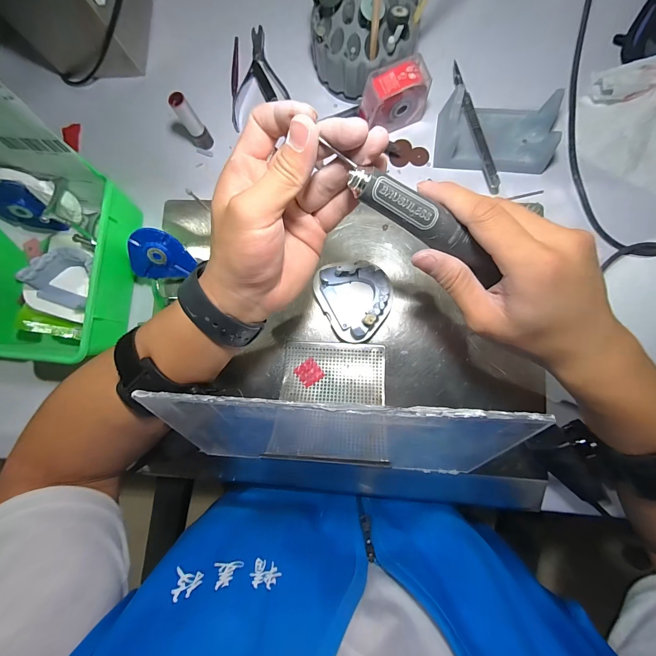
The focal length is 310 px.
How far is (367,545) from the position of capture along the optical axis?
27.9 cm

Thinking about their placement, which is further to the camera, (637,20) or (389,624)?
(637,20)

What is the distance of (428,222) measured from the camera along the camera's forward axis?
0.19m

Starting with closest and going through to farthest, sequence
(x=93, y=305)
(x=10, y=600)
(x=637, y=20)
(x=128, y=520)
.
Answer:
(x=10, y=600), (x=93, y=305), (x=637, y=20), (x=128, y=520)

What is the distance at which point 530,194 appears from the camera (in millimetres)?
308

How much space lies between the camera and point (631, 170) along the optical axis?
11.81 inches

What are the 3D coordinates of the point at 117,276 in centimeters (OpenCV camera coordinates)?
(-20.7, -5.1, 30.2)

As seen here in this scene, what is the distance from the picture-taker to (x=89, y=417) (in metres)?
0.26

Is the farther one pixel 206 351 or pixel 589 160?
pixel 589 160

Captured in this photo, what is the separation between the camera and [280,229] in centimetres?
18.9

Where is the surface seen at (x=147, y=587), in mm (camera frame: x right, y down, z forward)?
(-122, 176, 207)

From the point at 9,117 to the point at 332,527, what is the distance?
42.3 centimetres

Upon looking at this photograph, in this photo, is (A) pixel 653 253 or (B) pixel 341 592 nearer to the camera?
(B) pixel 341 592

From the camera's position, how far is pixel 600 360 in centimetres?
19.2

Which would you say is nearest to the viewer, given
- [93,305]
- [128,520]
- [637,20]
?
[93,305]

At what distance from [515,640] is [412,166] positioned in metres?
0.39

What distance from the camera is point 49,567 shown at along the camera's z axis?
18.6 centimetres

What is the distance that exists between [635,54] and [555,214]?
17.4 cm

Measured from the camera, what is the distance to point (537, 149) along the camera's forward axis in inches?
11.51

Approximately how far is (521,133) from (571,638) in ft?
1.39

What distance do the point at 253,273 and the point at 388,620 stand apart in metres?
0.25

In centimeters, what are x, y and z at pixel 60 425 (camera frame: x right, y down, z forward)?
(-21.9, 8.0, 25.0)

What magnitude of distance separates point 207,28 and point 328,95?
173 mm
